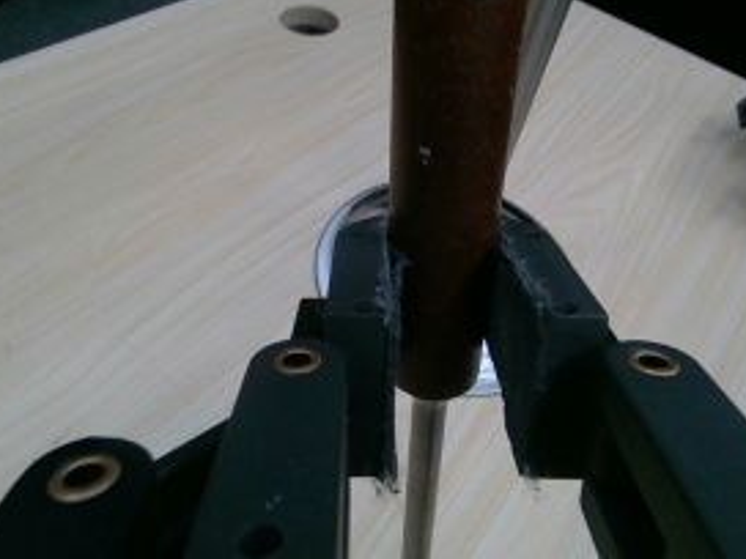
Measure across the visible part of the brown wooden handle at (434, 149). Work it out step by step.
Real span ≈ 1.7 cm
Endpoints: (389, 148), (507, 151)
Span in the image = sqrt((507 - 389)^2 + (151 - 148)^2) = 118 px
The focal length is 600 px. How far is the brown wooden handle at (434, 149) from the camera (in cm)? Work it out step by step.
Depth = focal length * real span / span in the image = 600 * 1.7 / 118 = 8.6 cm
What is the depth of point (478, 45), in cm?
7.6
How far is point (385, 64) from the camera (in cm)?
46.6
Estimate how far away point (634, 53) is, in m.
0.55
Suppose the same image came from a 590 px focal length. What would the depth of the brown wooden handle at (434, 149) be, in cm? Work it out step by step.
Depth = focal length * real span / span in the image = 590 * 1.7 / 118 = 8.5 cm
